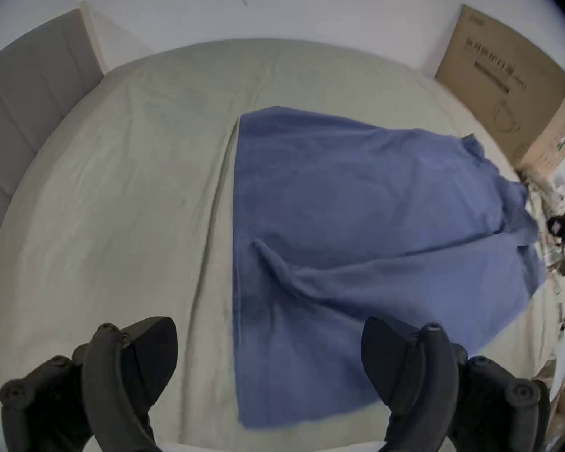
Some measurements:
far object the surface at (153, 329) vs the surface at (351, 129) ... The surface at (351, 129)
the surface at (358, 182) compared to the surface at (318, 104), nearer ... The surface at (358, 182)
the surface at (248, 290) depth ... 16.9cm
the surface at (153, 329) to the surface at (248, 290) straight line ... 10.5cm
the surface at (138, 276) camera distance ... 16.3cm
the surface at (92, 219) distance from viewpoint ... 18.2cm
